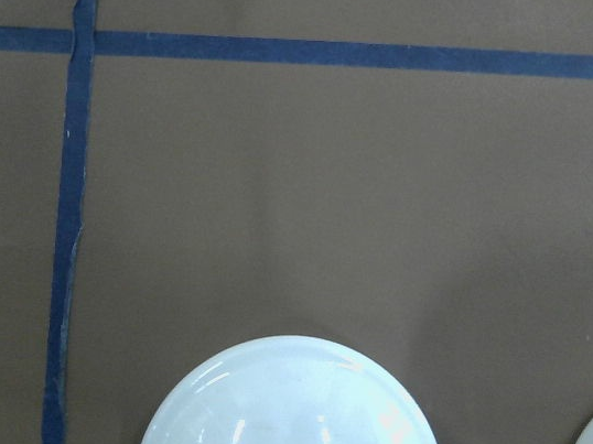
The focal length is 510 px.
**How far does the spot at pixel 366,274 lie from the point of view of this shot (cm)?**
approximately 19.9 cm

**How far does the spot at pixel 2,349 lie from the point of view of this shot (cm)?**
approximately 18.9 cm

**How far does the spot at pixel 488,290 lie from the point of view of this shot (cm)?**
approximately 20.1 cm

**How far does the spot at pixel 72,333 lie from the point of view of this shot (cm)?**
approximately 19.1 cm

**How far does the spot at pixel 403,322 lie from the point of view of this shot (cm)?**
approximately 19.8 cm

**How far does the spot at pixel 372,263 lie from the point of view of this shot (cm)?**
approximately 20.0 cm

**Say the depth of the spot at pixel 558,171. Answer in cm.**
approximately 20.7 cm

